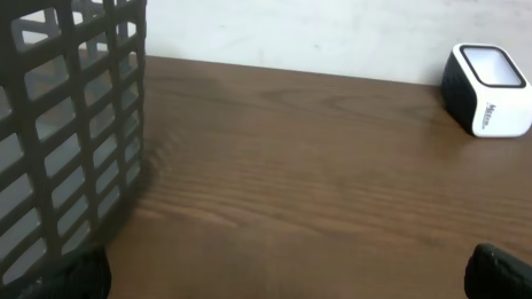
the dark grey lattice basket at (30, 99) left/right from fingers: 110 millimetres to the left
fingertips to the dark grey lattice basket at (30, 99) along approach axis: 79 millimetres
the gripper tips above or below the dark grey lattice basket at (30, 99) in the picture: below
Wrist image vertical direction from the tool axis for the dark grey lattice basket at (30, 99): up
